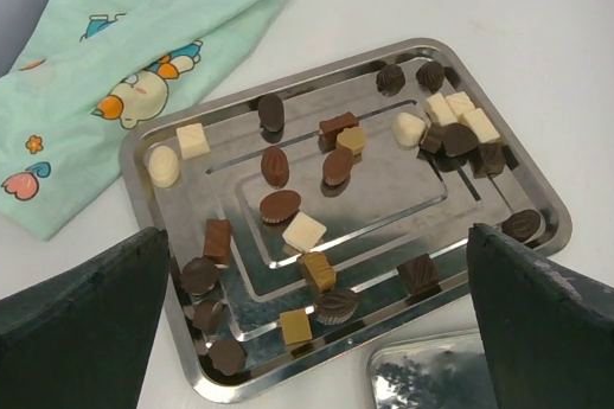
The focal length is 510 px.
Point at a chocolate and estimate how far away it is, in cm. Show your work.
Pixel: (275, 168)
Edges: (274, 146), (274, 186)
Size in the image = 186 - 146 = 40 px
Real size ≈ 3.7 cm
Depth = focal length × real size / size in the image = 510 × 3.7 / 40 = 47.2 cm
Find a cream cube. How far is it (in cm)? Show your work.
Pixel: (473, 119)
Edges: (467, 111), (493, 140)
Size in the image = √((493 - 467)² + (140 - 111)²) = 39 px
Real size ≈ 3.7 cm
Depth = focal length × real size / size in the image = 510 × 3.7 / 39 = 48.4 cm
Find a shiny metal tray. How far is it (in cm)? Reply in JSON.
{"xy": [410, 202], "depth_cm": 45.8}
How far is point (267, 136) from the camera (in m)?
0.481
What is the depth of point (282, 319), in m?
0.386
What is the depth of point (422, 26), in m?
0.565
